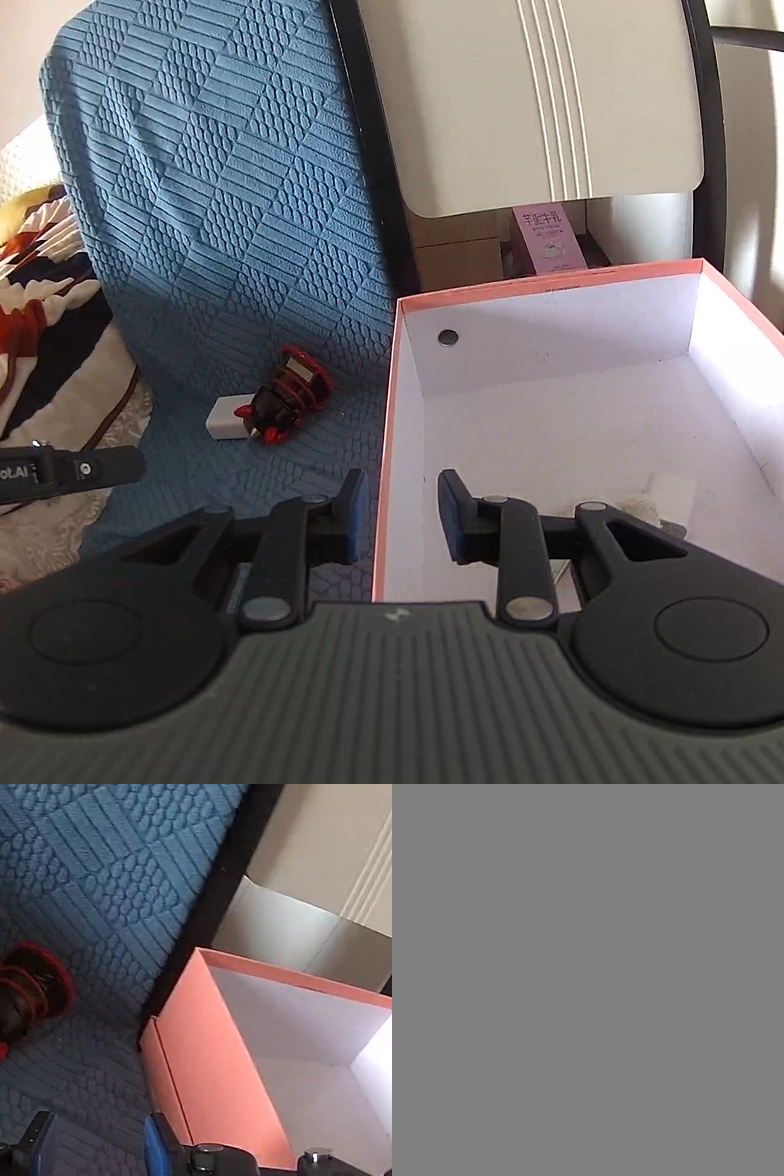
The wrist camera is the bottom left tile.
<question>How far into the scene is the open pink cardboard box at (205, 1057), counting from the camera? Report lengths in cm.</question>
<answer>38.1 centimetres</answer>
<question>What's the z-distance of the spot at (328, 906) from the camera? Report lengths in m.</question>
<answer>0.478 metres</answer>
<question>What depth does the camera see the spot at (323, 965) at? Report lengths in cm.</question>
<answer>95.2 centimetres</answer>
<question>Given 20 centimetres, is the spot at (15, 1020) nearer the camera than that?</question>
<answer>no</answer>
